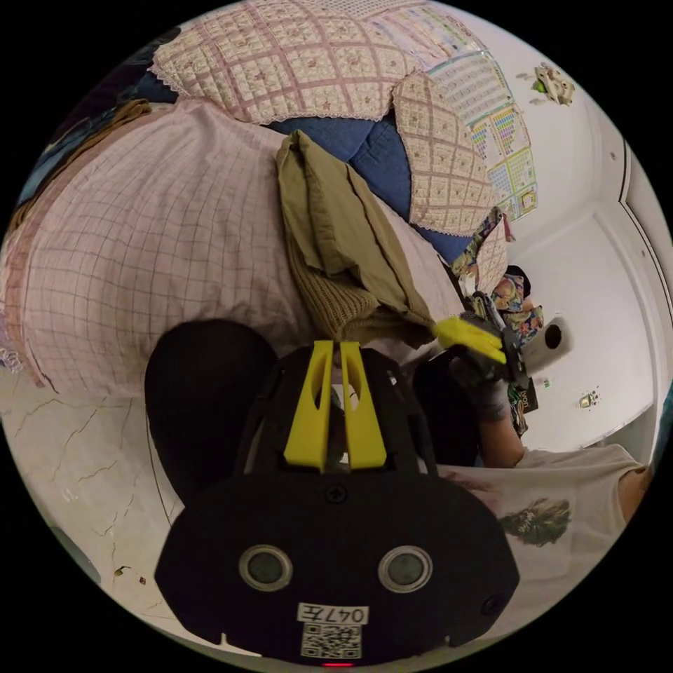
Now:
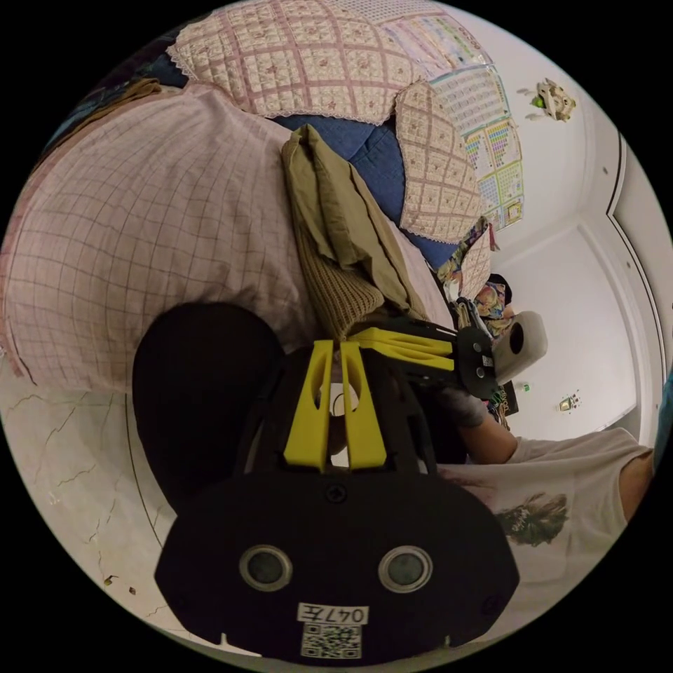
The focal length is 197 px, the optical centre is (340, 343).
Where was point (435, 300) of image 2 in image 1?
[448, 296]
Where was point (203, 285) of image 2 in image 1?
[199, 304]
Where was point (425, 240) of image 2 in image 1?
[437, 234]
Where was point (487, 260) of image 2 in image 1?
[503, 252]
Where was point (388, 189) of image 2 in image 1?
[395, 185]
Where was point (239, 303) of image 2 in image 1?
[233, 318]
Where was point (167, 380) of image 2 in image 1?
[171, 390]
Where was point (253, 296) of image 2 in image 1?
[246, 310]
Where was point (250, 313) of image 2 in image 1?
[244, 327]
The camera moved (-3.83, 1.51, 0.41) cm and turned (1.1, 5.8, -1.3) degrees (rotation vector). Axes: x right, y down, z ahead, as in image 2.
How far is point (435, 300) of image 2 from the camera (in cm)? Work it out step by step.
Same point in image 1: (448, 296)
Lens distortion: too large to triangulate
Estimated depth ≈ 89.8 cm
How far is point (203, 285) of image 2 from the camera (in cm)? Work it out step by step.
Same point in image 1: (199, 304)
Lens distortion: too large to triangulate
Estimated depth ≈ 17.1 cm
